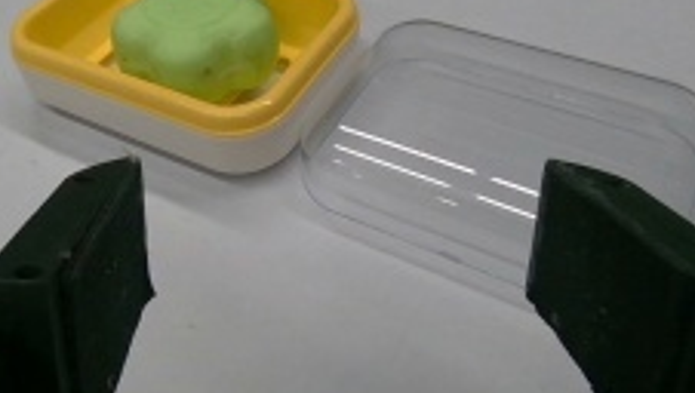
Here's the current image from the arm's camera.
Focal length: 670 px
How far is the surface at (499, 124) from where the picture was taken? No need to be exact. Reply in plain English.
Around 27 cm.
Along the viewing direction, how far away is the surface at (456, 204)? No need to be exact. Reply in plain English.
Around 24 cm.
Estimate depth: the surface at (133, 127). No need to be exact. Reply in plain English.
The camera is 25 cm from the surface at (133, 127).
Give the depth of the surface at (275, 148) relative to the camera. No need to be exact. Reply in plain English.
It's 24 cm away.
